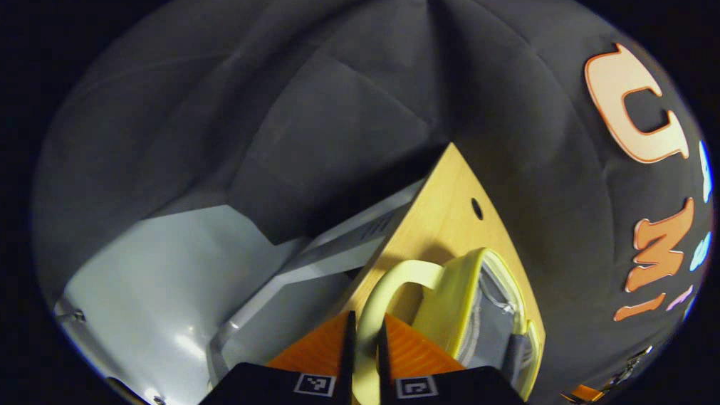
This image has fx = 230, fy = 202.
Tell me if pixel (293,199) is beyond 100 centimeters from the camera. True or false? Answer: false
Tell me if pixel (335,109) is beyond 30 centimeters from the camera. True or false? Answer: true
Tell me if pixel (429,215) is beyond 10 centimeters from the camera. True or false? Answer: true
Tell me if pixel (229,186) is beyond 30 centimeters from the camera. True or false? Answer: true
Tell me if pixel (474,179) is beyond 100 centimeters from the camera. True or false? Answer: false
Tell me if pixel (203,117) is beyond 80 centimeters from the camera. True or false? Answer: false
